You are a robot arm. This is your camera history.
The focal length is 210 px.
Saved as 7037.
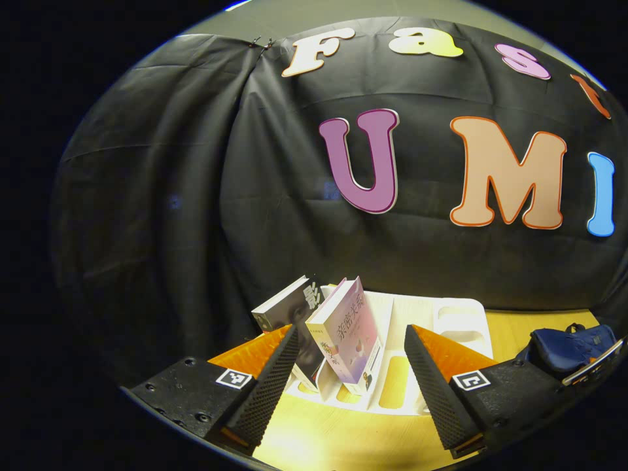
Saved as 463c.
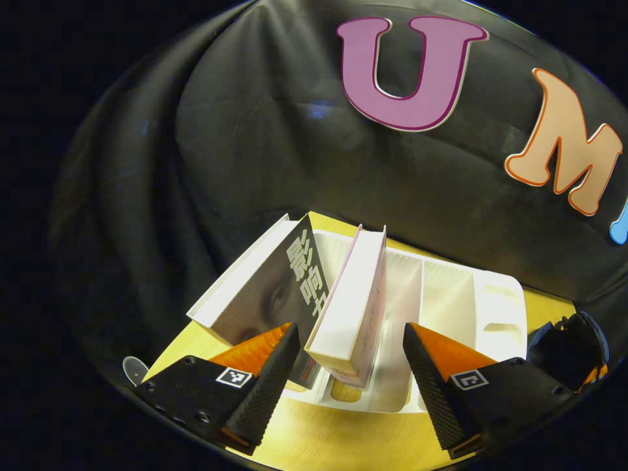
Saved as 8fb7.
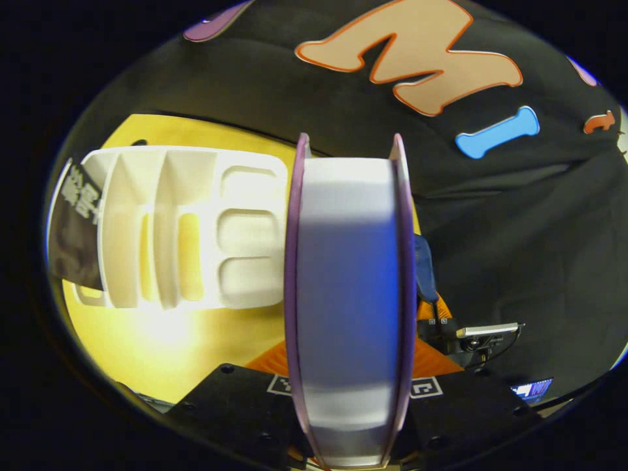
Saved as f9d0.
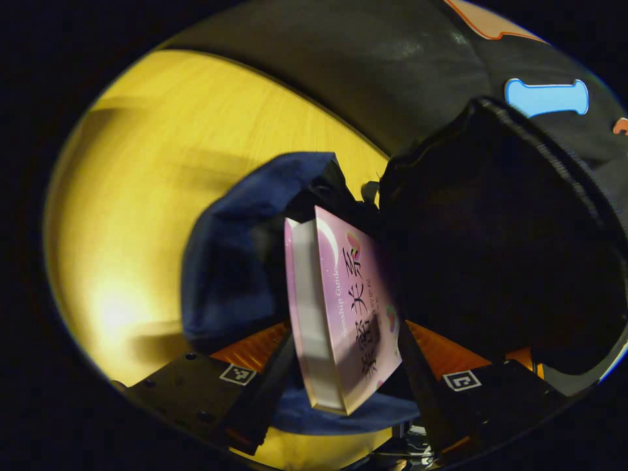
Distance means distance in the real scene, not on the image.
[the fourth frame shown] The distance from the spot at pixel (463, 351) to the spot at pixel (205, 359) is five inches.
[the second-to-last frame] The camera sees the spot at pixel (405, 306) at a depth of three inches.
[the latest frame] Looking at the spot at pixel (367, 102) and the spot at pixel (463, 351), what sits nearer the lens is the spot at pixel (463, 351).
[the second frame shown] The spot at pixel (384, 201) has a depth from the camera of seventeen inches.
